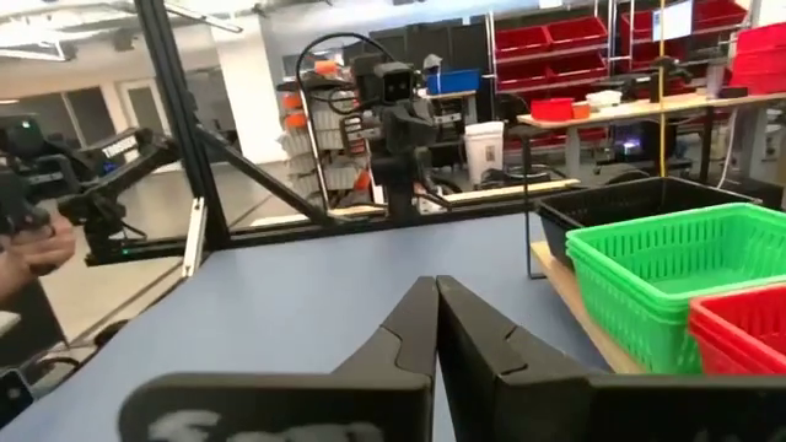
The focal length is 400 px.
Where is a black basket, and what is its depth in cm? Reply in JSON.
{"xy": [651, 197], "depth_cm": 47.4}
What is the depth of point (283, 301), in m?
0.55
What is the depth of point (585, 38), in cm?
357.1
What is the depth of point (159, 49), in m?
0.66
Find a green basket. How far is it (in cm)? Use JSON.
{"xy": [653, 262], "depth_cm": 37.1}
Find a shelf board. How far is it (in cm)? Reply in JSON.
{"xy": [544, 55], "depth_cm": 355.5}
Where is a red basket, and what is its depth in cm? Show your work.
Pixel: (577, 32)
Endpoints: (549, 37), (606, 28)
Span in the image = sqrt((606 - 549)**2 + (37 - 28)**2) = 58 px
True span ~ 51.9 cm
Distance = focal length * true span / span in the image = 400 * 51.9 / 58 = 357.9 cm
